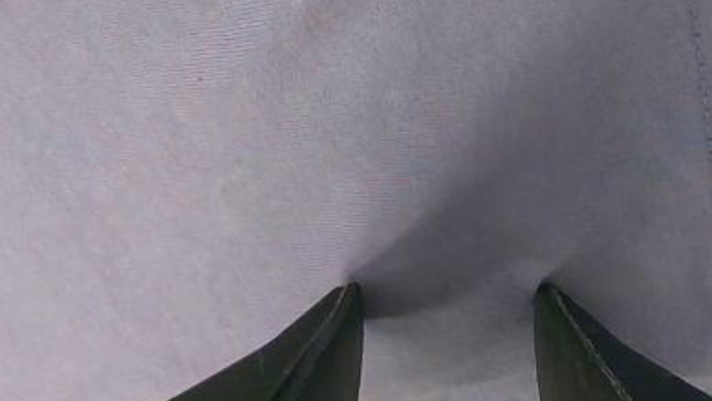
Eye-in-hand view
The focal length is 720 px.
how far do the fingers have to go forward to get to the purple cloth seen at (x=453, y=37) about 24 millimeters
